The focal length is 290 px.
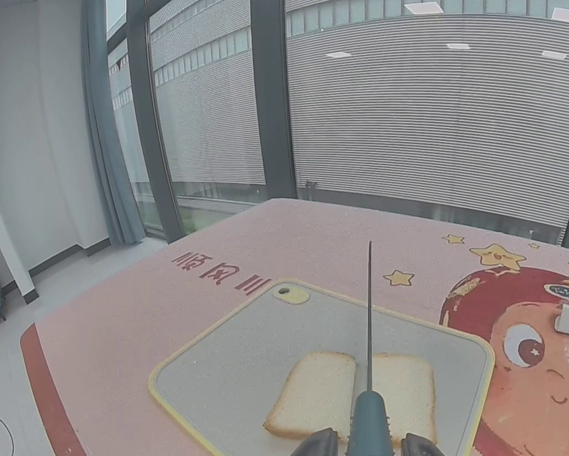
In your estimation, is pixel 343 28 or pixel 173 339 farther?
pixel 343 28

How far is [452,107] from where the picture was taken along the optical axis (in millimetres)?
1013

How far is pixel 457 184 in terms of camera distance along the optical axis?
108.9cm

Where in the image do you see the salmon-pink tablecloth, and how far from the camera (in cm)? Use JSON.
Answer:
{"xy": [173, 301], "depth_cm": 35.7}

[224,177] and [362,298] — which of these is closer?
[362,298]

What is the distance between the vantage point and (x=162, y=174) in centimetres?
256.8

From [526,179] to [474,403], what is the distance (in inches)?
44.52

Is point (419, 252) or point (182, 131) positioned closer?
point (419, 252)

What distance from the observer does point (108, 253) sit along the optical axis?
116.65 inches

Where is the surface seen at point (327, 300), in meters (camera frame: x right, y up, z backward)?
(0.044, -0.077, -0.301)

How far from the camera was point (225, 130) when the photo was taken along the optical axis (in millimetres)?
1938

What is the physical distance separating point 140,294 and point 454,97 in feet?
3.973

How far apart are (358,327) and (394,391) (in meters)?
0.087

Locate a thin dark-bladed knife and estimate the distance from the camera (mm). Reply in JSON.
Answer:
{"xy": [368, 413], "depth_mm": 73}

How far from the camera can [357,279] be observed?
33.4cm

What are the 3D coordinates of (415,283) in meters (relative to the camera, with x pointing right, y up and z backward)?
(0.149, -0.062, -0.306)

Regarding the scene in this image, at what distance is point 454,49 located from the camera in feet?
3.067

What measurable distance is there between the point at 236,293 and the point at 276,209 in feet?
1.051

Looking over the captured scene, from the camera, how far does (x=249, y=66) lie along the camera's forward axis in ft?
5.348
